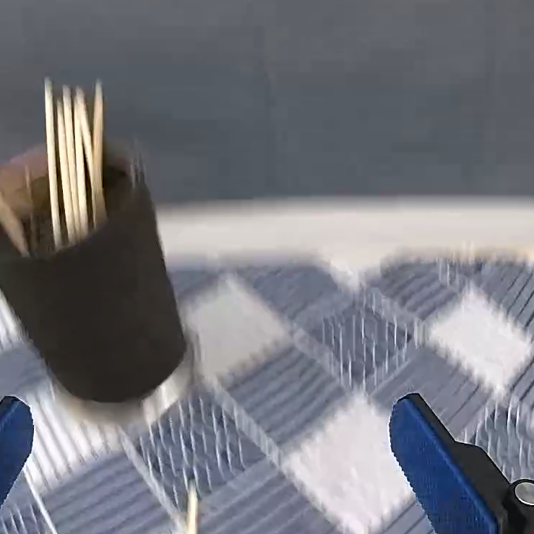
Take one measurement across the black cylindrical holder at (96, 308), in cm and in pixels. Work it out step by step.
Real size ≈ 9.3 cm
Edge pixels: (14, 313), (166, 269)
Size in pixels = √((166 − 14)² + (313 − 269)²) = 158 px
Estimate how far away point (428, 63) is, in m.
0.312
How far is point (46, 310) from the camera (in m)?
0.226
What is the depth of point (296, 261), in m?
0.392
